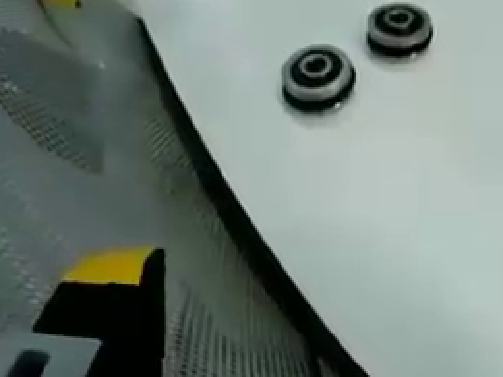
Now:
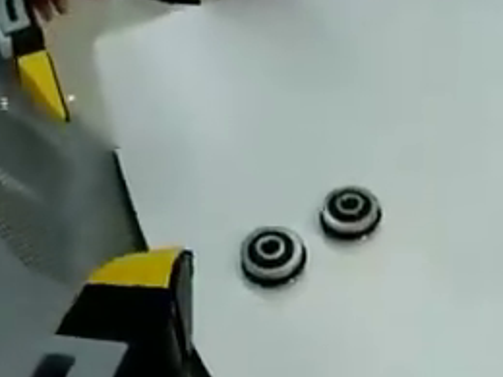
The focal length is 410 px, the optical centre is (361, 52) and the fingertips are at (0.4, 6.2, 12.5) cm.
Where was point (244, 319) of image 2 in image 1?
[287, 150]
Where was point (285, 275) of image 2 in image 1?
[331, 96]
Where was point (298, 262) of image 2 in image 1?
[346, 81]
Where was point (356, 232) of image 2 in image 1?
[406, 49]
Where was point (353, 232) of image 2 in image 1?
[402, 49]
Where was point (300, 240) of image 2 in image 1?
[347, 57]
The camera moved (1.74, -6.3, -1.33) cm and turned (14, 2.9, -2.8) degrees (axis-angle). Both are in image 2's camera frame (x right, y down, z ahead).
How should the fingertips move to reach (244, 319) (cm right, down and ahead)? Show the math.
In image 1: (287, 150)
Lens distortion: too large to triangulate
Depth by eye ≈ 21.2 cm
Right of the camera ≈ -7.4 cm
Down from the camera ≈ 16.9 cm
Offset = (right, down, depth) - fingertips = (-7.4, 16.9, 21.2) - (0.4, 6.2, 12.5) = (-7.8, 10.7, 8.7) cm
Is that point where the fingertips would close? no
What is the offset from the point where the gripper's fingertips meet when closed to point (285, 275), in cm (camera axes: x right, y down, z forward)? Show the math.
In image 1: (331, 96)
Lens distortion: too large to triangulate
Depth by eye ≈ 23.2 cm
Right of the camera ≈ -4.8 cm
Down from the camera ≈ 14.3 cm
Offset = (right, down, depth) - fingertips = (-4.8, 14.3, 23.2) - (0.4, 6.2, 12.5) = (-5.2, 8.1, 10.7) cm
Is that point where the fingertips would close? no
